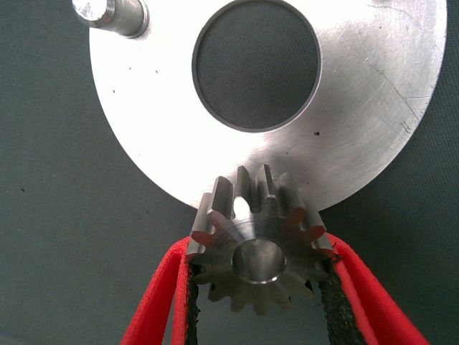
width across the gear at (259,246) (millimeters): 41
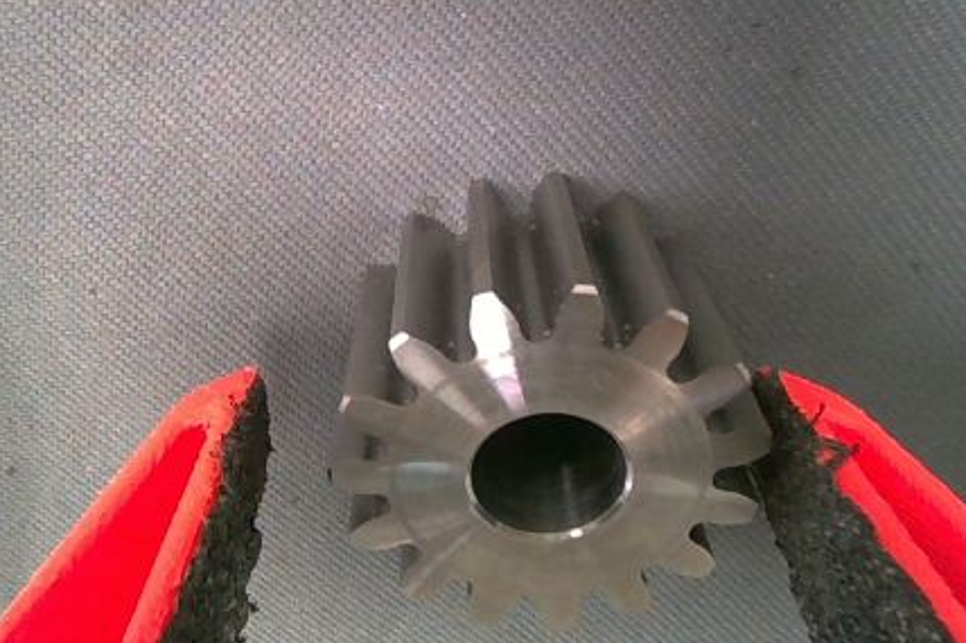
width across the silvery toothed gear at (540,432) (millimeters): 40
